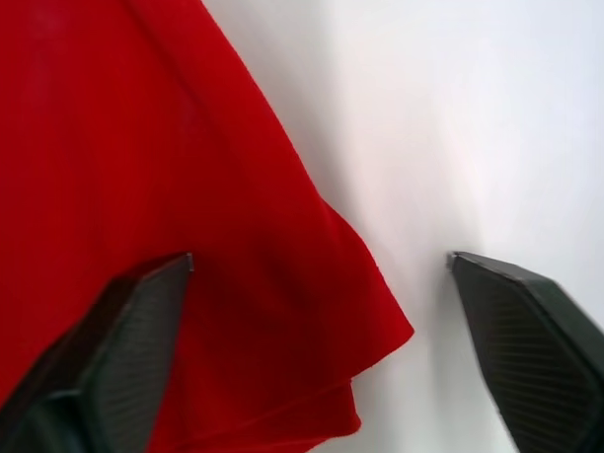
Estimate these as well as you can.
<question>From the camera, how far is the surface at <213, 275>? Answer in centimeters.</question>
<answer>It's roughly 9.5cm from the lens.</answer>
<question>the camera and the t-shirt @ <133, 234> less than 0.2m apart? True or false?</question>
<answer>true</answer>
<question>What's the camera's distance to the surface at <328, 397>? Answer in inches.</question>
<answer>I'd say 3.6in.</answer>
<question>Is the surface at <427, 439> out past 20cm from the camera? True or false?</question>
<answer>false</answer>
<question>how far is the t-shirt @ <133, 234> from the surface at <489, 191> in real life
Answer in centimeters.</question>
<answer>It's about 8.9cm.</answer>
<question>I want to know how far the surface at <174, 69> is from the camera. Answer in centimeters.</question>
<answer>8.7cm, roughly.</answer>
